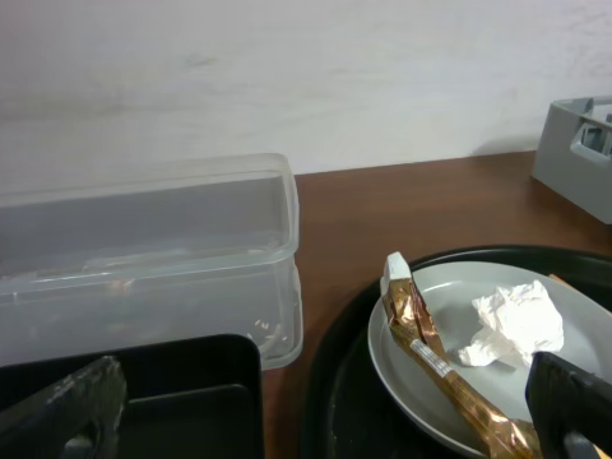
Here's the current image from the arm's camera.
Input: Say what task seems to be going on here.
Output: The gripper seems to be clearing a wrapper and a tissue off a plate.
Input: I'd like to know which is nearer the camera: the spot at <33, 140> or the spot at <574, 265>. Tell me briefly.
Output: Closer: the spot at <574, 265>
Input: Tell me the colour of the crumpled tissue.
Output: The crumpled tissue is white.
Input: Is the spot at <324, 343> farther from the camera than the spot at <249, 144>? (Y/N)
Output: N
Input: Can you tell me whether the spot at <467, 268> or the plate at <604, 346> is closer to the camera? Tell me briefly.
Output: The plate at <604, 346>, it seems.
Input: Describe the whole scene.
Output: A brown surface against a pale wall holds clear plastic containers, a black bin or tray on the left and a round black tray on the right. On the round tray is a light grey plate with a crumpled white tissue and a shiny gold-brown wrapper. A grey plastic container sits at the right edge, and dark gripper fingers show at the lower sides.
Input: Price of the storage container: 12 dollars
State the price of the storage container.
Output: The storage container costs 12 dollars.
